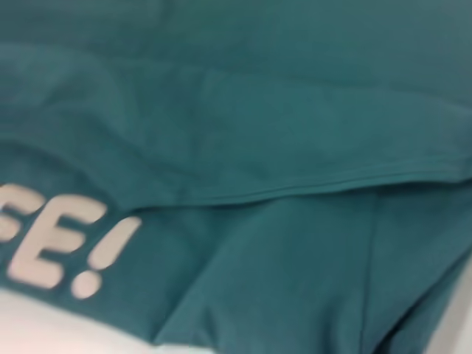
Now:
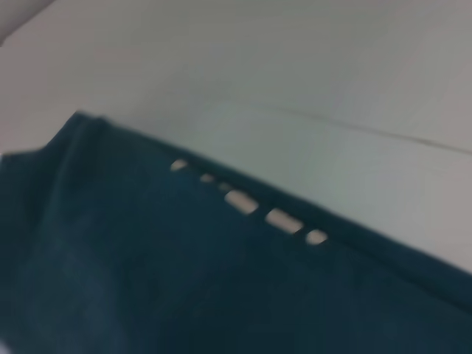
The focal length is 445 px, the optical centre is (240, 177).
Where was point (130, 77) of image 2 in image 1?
out of view
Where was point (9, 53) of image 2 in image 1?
out of view
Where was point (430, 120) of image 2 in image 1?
out of view
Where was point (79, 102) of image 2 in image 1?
out of view
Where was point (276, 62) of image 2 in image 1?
out of view
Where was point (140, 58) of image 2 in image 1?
out of view
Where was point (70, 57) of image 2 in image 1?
out of view
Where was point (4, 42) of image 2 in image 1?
out of view
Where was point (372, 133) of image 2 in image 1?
out of view
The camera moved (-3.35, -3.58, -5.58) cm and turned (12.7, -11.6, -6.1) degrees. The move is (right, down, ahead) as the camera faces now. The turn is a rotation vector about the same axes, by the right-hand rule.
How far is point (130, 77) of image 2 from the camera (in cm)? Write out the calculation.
Same point in image 1: out of view, so can't triangulate
Depth by eye ≈ 58.5 cm
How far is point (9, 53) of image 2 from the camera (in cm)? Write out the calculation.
Same point in image 1: out of view, so can't triangulate
Depth by eye ≈ 72.4 cm
